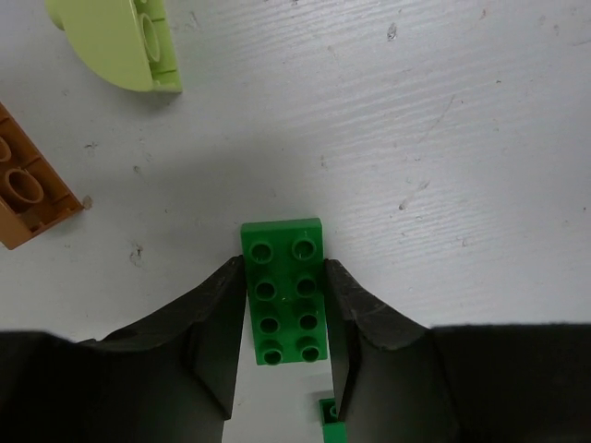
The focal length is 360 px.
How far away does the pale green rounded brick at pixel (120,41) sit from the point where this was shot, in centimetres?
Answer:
Roughly 9.5 cm.
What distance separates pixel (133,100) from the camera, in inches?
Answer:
Roughly 5.0 in from the viewpoint.
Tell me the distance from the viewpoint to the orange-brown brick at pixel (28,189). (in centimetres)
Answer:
Its depth is about 12.4 cm.
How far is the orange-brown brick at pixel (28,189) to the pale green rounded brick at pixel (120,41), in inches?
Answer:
It comes to 2.6 in.
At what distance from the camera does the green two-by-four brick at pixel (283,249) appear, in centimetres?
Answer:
That's 14.0 cm.
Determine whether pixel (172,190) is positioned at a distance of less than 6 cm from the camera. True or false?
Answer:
False
